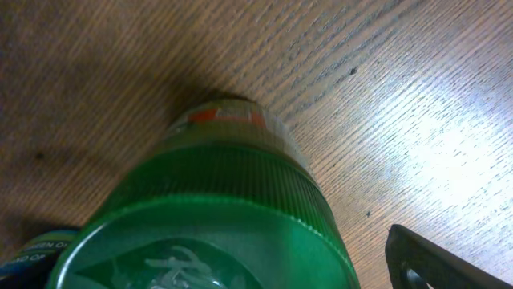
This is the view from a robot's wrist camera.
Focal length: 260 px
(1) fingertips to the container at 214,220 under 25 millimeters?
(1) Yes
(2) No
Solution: (2) No
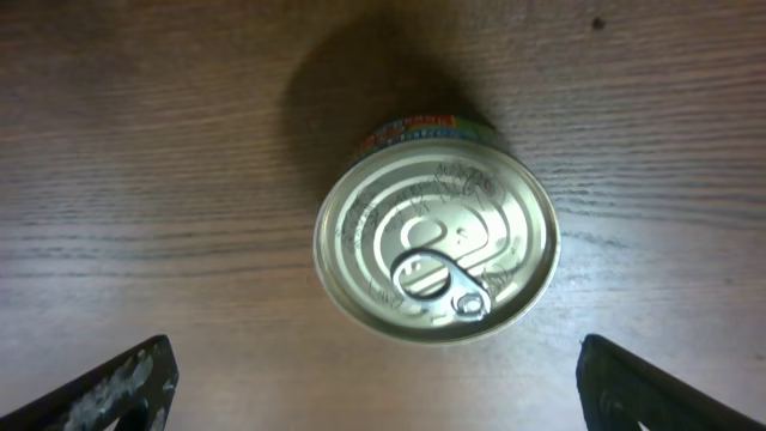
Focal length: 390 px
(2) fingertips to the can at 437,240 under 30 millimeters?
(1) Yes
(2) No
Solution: (2) No
